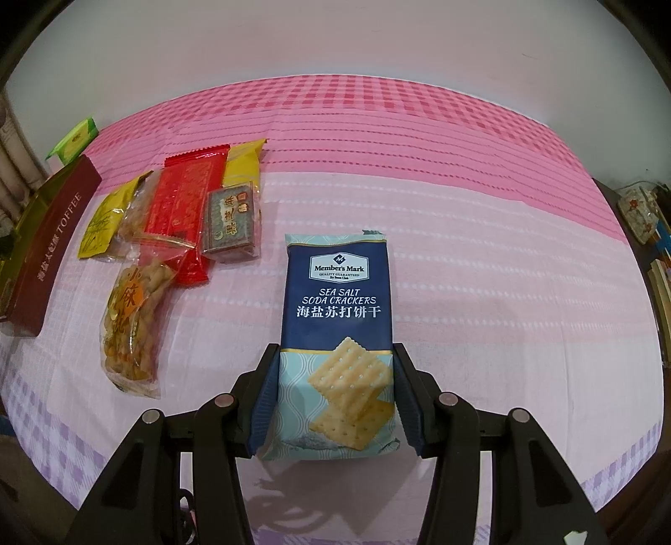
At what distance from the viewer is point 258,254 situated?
152 mm

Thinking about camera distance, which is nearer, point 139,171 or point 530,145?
point 139,171

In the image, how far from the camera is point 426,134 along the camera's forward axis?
226 mm

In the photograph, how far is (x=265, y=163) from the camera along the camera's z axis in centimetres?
20.0

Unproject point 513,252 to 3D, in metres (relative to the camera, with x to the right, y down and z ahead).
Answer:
(0.133, -0.025, 0.157)

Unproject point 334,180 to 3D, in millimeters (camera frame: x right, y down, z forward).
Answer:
(1, -81, 187)

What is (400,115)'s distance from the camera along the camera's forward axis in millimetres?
246

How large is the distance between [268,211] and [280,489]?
0.559ft

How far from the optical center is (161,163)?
0.715 ft

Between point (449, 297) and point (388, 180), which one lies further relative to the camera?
point (388, 180)

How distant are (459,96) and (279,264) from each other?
0.413m

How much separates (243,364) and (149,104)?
0.601m

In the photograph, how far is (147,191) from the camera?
16.6cm

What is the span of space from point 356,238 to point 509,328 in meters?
0.108

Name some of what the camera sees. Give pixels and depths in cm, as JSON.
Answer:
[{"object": "cracker pack", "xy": [338, 336], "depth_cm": 11.2}]

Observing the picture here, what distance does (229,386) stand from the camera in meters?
0.118

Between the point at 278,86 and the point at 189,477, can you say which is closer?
the point at 189,477

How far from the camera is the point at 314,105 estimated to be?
0.258 meters
